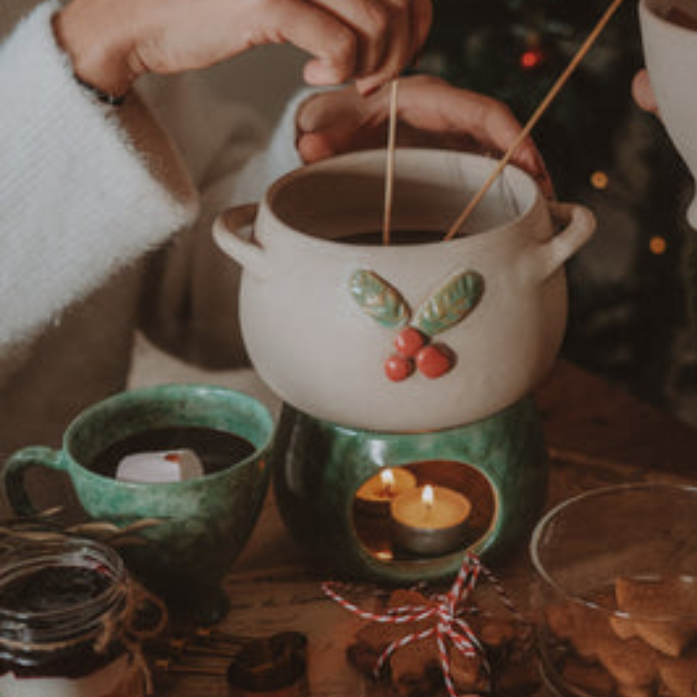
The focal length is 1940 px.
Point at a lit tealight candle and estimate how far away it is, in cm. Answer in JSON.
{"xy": [431, 520], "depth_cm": 94.0}
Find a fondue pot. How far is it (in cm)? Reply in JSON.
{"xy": [404, 339], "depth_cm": 85.3}
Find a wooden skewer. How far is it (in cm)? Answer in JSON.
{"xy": [394, 82], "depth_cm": 92.3}
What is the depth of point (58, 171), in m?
0.991
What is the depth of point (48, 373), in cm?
118.1
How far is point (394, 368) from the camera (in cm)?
85.7
